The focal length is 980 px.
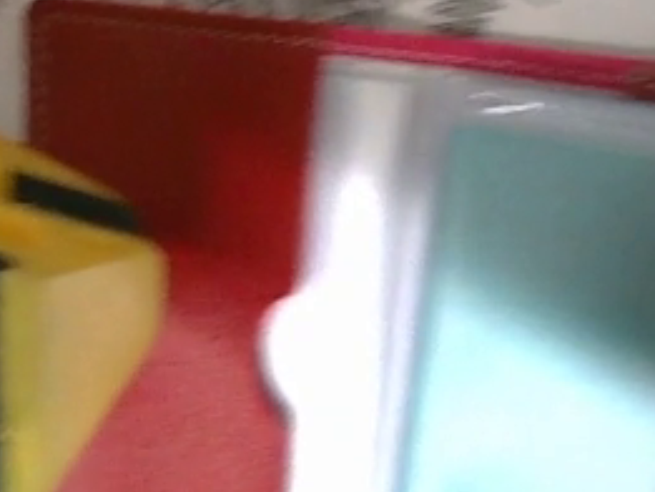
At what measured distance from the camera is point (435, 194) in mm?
137

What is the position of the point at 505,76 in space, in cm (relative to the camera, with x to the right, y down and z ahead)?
(2.4, -2.3, 13.3)

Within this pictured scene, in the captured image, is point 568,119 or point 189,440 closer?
point 568,119

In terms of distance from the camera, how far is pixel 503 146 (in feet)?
0.430

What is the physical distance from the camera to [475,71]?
0.135 metres

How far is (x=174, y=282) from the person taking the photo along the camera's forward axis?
0.552 feet

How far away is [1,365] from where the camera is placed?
109 millimetres

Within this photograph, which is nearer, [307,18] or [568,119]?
[568,119]

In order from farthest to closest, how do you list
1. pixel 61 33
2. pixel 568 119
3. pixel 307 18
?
pixel 61 33
pixel 307 18
pixel 568 119

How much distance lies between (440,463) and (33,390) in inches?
2.42

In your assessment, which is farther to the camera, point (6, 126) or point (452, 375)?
point (6, 126)

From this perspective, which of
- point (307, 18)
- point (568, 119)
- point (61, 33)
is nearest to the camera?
point (568, 119)

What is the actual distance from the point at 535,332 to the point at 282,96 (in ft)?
0.169

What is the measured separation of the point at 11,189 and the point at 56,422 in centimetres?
3.9

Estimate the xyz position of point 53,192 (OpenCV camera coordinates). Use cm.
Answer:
(-4.1, -0.8, 14.4)

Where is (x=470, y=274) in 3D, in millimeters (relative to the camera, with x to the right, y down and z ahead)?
(19, 4, 137)

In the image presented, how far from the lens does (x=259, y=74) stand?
6.01 inches

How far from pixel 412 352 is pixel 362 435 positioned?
17mm

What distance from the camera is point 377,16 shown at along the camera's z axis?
0.475 feet

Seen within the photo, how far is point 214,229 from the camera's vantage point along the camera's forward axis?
6.38 inches

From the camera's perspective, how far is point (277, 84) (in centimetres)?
15.1

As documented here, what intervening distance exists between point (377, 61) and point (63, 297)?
5.8cm

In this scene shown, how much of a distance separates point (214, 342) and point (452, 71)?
0.062 m
